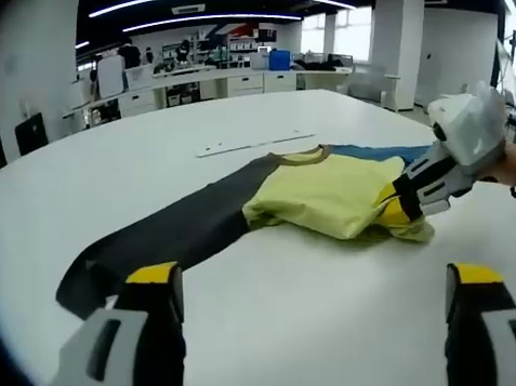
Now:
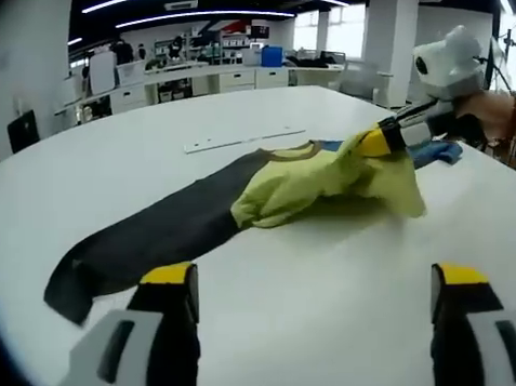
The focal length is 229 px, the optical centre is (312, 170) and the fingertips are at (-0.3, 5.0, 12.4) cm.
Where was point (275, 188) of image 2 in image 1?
[285, 192]
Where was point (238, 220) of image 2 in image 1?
[249, 223]
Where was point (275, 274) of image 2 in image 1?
[284, 276]
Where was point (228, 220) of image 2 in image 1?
[238, 222]
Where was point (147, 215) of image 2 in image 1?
[162, 216]
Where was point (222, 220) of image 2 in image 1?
[232, 222]
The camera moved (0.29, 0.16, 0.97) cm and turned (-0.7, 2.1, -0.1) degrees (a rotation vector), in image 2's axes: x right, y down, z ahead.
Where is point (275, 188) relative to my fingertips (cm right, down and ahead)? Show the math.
In image 1: (285, 192)
Lens distortion: small
With the camera's turn undone = (285, 192) rotated by (0.7, -2.1, 0.1) degrees = (276, 189)
Parallax in x = 276 − 275 = 1 px, too small to triangulate
Depth ≈ 27.6 cm
Right of the camera = (x − centre x) × depth ÷ focal length = (275 − 312) × 27.6 ÷ 229 = -4.5 cm
Down from the camera = (y − centre y) × depth ÷ focal length = (188 − 170) × 27.6 ÷ 229 = 2.2 cm
Offset = (right, down, depth) − fingertips = (-4.5, 2.2, 27.6) − (-0.3, 5.0, 12.4) = (-4.2, -2.8, 15.2) cm
Would the fingertips close on that exact spot? no
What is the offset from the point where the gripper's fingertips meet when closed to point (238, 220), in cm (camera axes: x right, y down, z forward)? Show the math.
In image 1: (249, 223)
Lens distortion: small
With the camera's turn undone = (249, 223) rotated by (0.7, -2.1, 0.1) degrees = (240, 221)
Parallax in x = 240 − 238 = 2 px, too small to triangulate
Depth ≈ 26.3 cm
Right of the camera ≈ -9.0 cm
Down from the camera ≈ 6.1 cm
Offset = (right, down, depth) − fingertips = (-9.0, 6.1, 26.3) − (-0.3, 5.0, 12.4) = (-8.7, 1.1, 13.9) cm
Would the fingertips close on that exact spot? no
